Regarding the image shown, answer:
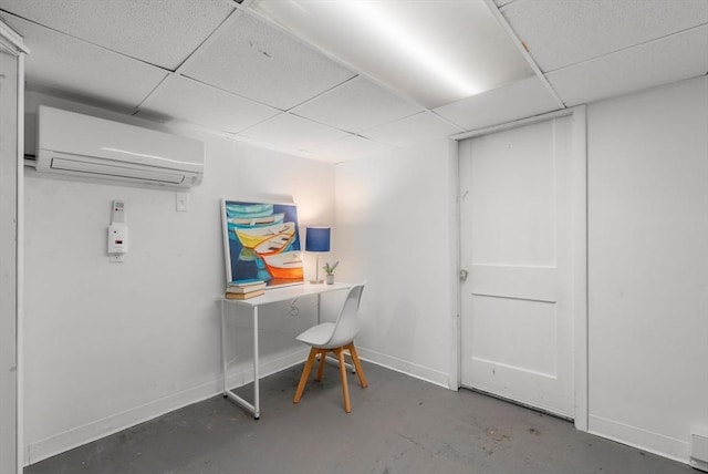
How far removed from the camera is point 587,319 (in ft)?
7.23

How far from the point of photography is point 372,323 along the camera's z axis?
3.47 meters

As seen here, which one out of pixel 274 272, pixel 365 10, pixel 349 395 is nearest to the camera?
pixel 365 10

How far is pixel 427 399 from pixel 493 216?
5.29ft

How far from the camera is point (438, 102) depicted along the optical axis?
7.13 feet

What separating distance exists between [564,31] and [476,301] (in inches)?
80.3

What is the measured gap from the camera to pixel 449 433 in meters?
2.20

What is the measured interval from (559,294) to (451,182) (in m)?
1.22

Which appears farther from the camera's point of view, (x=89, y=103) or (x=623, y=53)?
(x=89, y=103)

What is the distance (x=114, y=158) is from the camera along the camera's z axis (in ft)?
6.70

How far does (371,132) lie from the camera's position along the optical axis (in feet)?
8.98

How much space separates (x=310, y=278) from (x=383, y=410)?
1551 mm

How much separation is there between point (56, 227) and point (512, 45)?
9.07ft

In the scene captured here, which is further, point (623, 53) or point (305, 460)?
point (305, 460)

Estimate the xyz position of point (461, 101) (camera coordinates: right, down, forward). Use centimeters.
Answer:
(71, -89, 213)

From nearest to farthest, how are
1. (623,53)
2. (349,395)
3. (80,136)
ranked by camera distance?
(623,53) < (80,136) < (349,395)

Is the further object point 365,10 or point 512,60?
point 512,60

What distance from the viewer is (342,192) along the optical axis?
3746 mm

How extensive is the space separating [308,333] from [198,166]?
162 cm

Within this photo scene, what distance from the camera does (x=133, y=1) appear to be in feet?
3.96

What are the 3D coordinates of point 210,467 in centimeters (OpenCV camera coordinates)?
(-83, 134, 188)

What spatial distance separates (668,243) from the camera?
193cm

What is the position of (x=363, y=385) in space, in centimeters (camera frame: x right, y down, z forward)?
(8, 132, 287)
